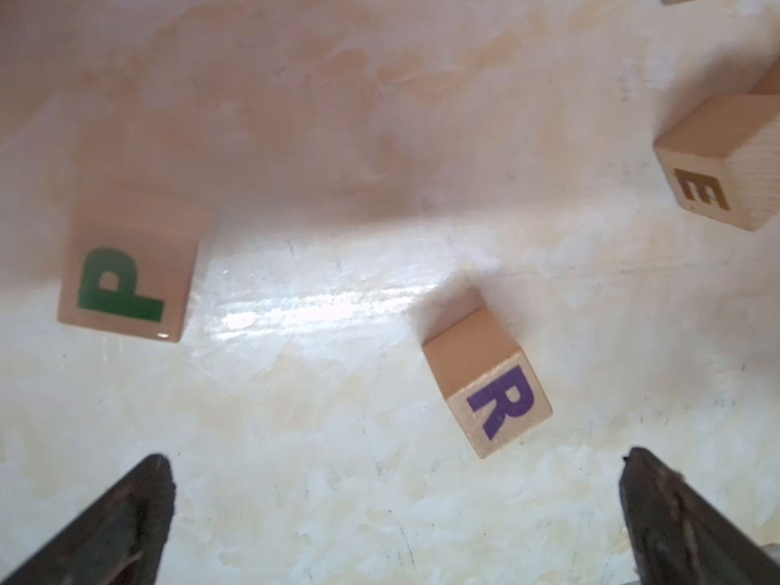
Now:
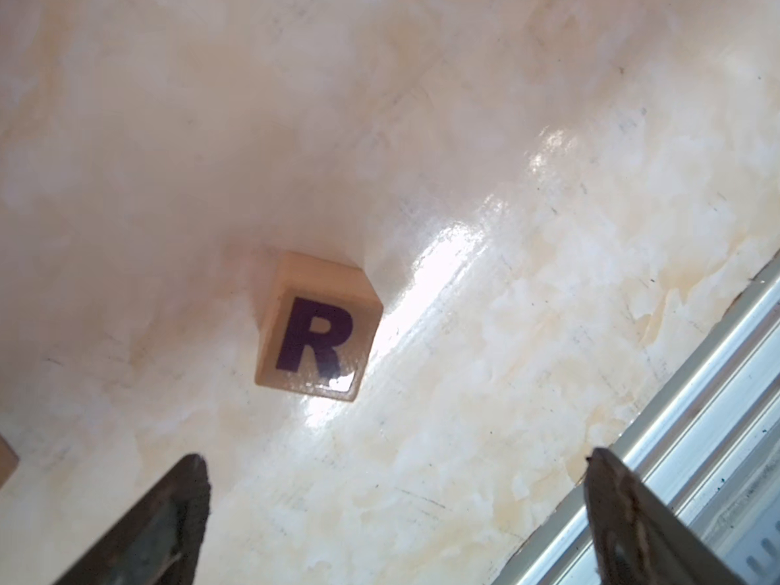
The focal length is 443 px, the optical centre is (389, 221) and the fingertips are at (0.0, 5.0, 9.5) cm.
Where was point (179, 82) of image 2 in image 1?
[528, 148]
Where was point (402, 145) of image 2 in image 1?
[603, 302]
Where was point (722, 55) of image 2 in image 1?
out of view
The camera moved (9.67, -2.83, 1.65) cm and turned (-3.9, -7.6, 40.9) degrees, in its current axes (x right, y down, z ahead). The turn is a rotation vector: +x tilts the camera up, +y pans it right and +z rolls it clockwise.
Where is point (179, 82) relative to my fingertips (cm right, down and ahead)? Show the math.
Match in image 1: (528, 148)
Lens distortion: small
With the camera's turn undone = (528, 148) rotated by (3.9, 7.6, -40.9) degrees = (495, 16)
Parallax in x = 495 − 179 = 316 px
Pixels from centre = 495 − 389 = 106 px
Depth = (focal length × move right − pixels from centre × move ahead) ÷ parallax = (443 × 9.67 − 106 × 1.65) ÷ 316 = (4283.81 − 174.9) ÷ 316 = 4108.91 ÷ 316 = 13.0 cm
Right of the camera ≈ -6.2 cm
Down from the camera ≈ -3.8 cm
Offset = (right, down, depth) − fingertips = (-6.2, -3.8, 13.0) − (0.0, 5.0, 9.5) = (-6.2, -8.8, 3.5) cm
Between the fingers? no
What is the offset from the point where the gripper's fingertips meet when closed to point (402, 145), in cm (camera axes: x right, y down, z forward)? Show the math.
Match in image 1: (603, 302)
Lens distortion: small
With the camera's turn undone = (603, 302) rotated by (3.9, 7.6, -40.9) degrees = (667, 85)
Parallax in x = 667 − 402 = 265 px
Pixels from centre = 667 − 389 = 278 px
Depth = (focal length × move right − pixels from centre × move ahead) ÷ parallax = (443 × 9.67 − 278 × 1.65) ÷ 265 = (4283.81 − 458.7) ÷ 265 = 3825.11 ÷ 265 = 14.4 cm
Right of the camera ≈ 0.4 cm
Down from the camera ≈ -2.3 cm
Offset = (right, down, depth) − fingertips = (0.4, -2.3, 14.4) − (0.0, 5.0, 9.5) = (0.4, -7.3, 4.9) cm
Between the fingers? no
